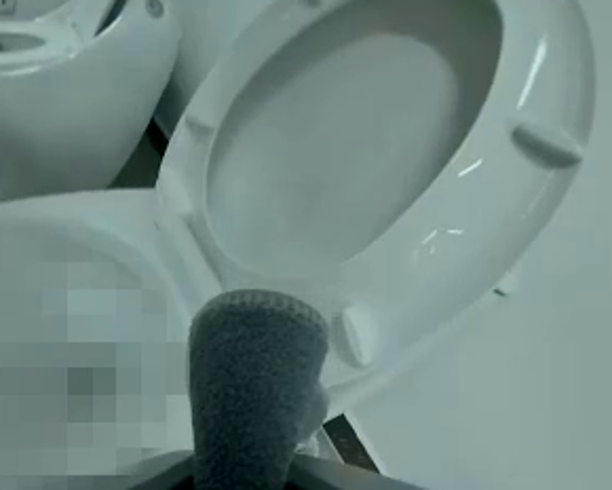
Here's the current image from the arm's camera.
500 millimetres: is the spot at pixel (459,136) farther than that from the camera? Reply YES or NO.
Answer: NO.
Locate a grey cloth and estimate the distance from the camera (millimeters). If something is missing from the image, reply 'absent'.
Answer: (250,446), 77 millimetres
Say the depth of the spot at pixel (393,300). (Unit: millimeters)
Answer: Around 226 millimetres.
